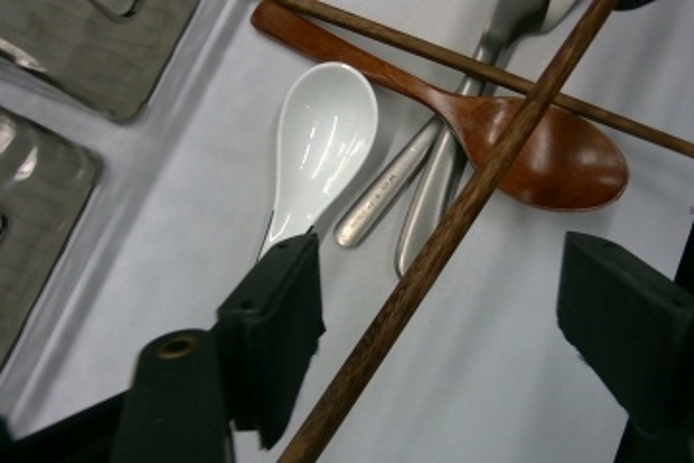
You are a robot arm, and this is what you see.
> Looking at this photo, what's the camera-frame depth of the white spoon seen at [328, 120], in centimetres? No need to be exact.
18 centimetres
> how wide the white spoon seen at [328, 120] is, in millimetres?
36 millimetres
